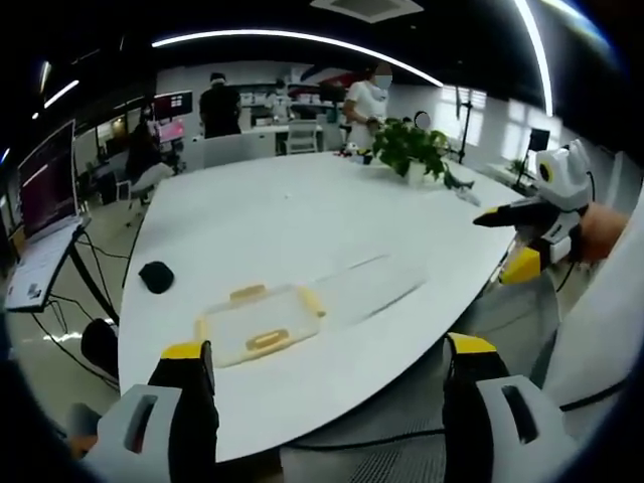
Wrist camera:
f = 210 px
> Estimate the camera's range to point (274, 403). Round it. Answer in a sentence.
The camera sees point (274, 403) at a depth of 20 cm.
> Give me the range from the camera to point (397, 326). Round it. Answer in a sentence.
As far as I can tell, point (397, 326) is 31 cm from the camera.
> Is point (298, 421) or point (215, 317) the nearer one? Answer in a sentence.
Of point (298, 421) and point (215, 317), the lower depth value goes to point (298, 421).
